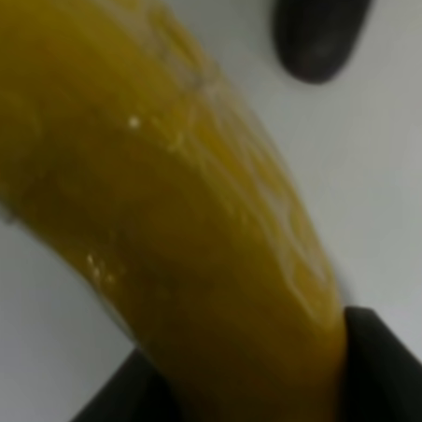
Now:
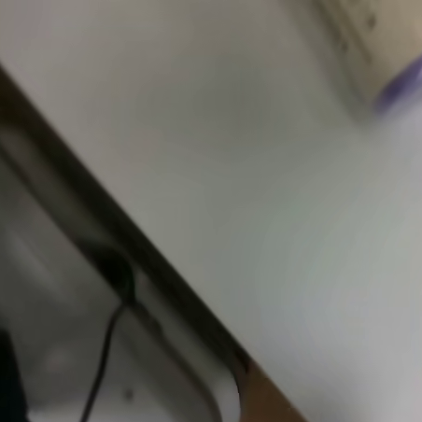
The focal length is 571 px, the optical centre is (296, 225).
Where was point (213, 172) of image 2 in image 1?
out of view
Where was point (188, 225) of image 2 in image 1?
out of view
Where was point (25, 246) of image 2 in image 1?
out of view
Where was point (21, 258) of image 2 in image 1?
out of view
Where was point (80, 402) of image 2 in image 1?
out of view
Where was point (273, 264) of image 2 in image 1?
out of view
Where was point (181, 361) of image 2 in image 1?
out of view
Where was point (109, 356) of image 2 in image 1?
out of view
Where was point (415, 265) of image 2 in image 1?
out of view
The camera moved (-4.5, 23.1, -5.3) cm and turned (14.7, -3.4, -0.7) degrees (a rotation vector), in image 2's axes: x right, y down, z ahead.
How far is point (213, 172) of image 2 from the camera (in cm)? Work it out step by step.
Same point in image 1: out of view, so can't triangulate
Depth ≈ 33.5 cm
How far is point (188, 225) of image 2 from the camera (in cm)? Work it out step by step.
Same point in image 1: out of view, so can't triangulate
Depth ≈ 33.3 cm
